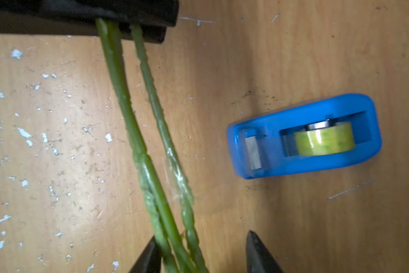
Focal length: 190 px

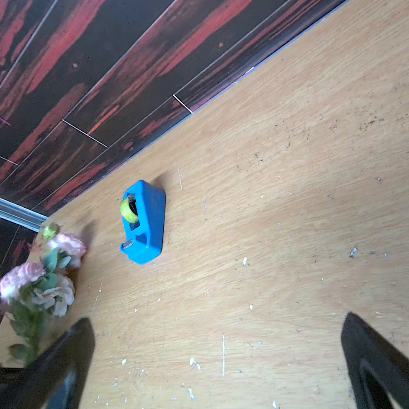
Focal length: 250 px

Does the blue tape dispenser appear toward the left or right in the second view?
Left.
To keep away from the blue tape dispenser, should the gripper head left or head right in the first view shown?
Left.
